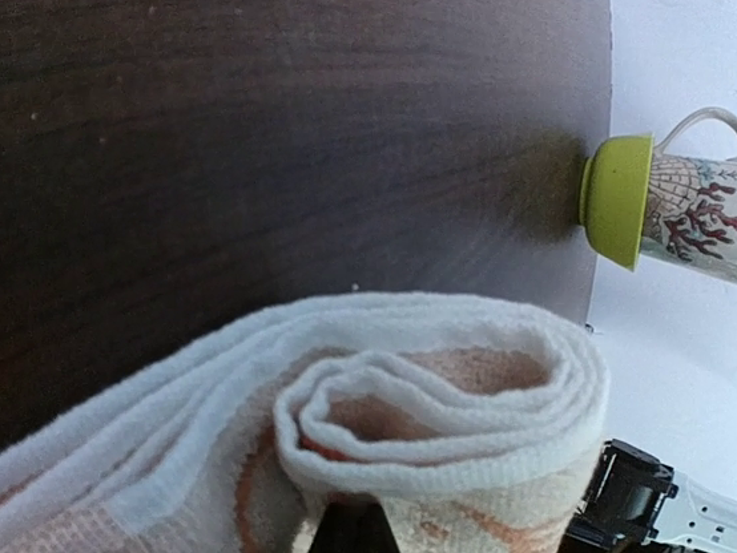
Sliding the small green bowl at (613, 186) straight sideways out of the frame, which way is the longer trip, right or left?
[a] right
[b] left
b
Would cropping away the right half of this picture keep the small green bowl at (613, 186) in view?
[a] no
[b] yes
a
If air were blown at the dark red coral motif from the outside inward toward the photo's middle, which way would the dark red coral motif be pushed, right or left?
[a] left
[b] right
a
